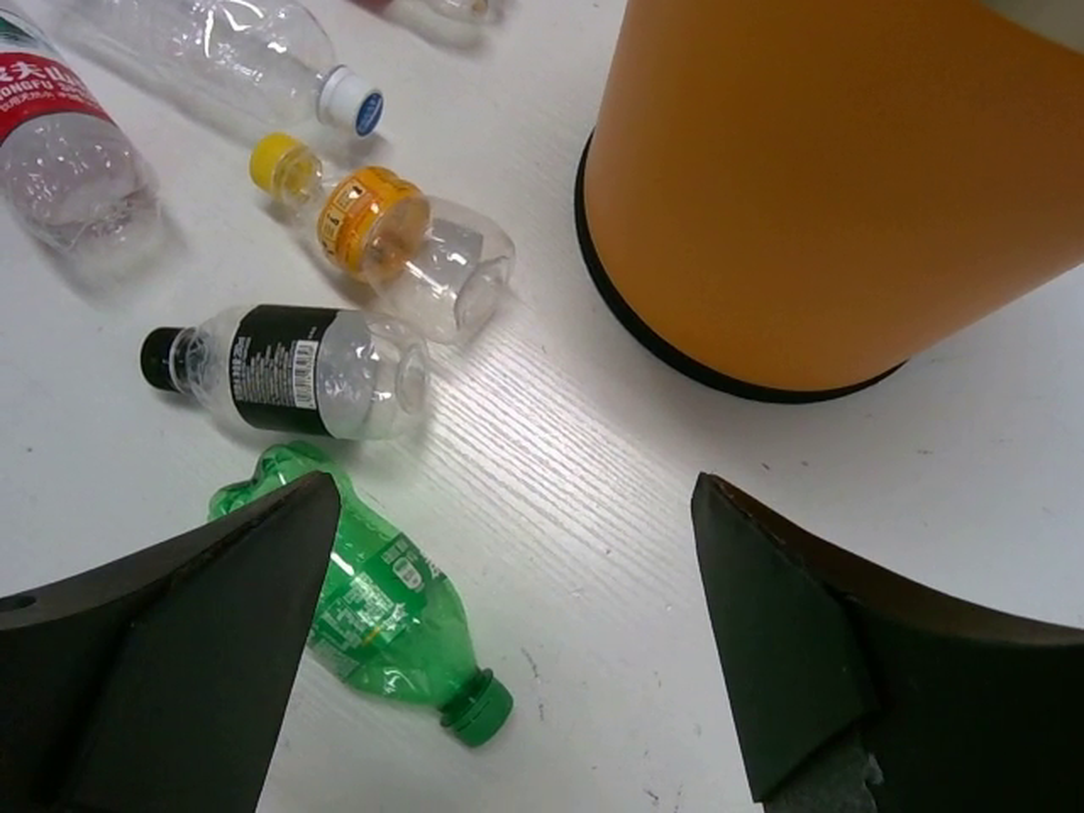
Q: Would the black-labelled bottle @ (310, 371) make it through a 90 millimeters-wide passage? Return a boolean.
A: true
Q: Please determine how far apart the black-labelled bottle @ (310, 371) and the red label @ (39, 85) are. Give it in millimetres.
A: The distance is about 193 millimeters.
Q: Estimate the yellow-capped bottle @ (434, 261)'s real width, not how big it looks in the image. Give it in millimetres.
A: I'd put it at 54 millimeters.
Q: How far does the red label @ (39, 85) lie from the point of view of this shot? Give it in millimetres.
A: It's 308 millimeters away.
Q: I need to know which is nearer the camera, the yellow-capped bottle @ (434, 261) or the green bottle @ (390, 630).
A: Looks like the green bottle.
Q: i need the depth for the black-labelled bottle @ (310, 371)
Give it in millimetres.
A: 286 millimeters.
